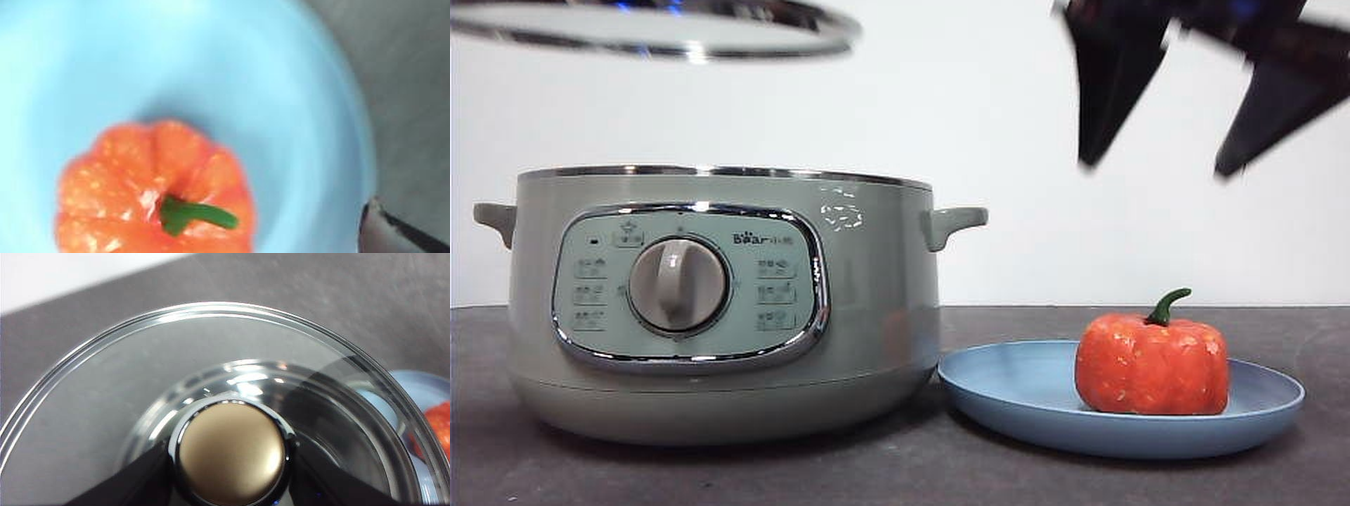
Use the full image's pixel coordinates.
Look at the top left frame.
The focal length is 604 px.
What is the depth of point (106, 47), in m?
0.278
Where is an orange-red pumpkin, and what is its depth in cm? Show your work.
Position in the image: (153, 223)
Endpoints: (55, 227), (253, 227)
Span in pixels = 253 - 55 = 198 px
Physical span ≈ 7.0 cm
Distance = focal length × physical span / span in pixels = 604 × 7.0 / 198 = 21.4 cm
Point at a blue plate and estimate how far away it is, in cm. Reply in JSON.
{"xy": [7, 65], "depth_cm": 27.5}
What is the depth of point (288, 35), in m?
0.264
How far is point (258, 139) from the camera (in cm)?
27.0
